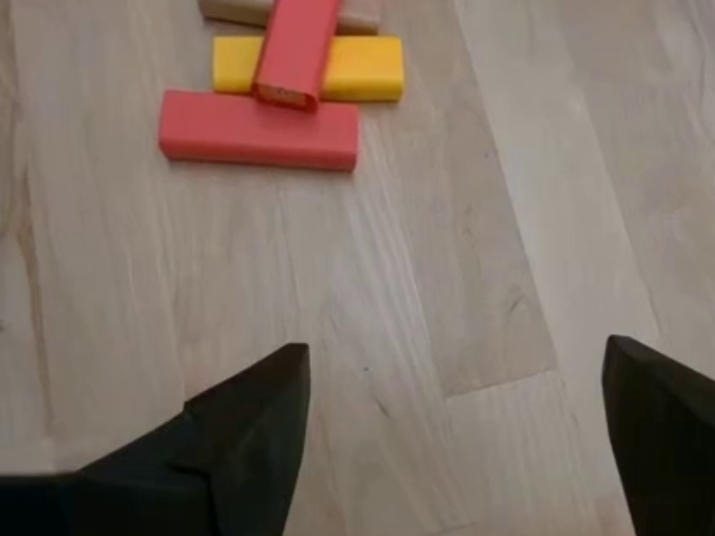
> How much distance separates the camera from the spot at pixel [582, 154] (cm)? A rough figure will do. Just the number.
23
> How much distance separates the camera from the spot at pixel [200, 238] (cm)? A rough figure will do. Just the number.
21
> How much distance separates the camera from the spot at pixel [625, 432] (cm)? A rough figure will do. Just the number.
9
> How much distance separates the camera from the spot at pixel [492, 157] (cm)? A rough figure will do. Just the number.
23
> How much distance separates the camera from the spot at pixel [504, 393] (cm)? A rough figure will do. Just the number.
21
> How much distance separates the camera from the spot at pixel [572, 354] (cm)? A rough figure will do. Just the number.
21
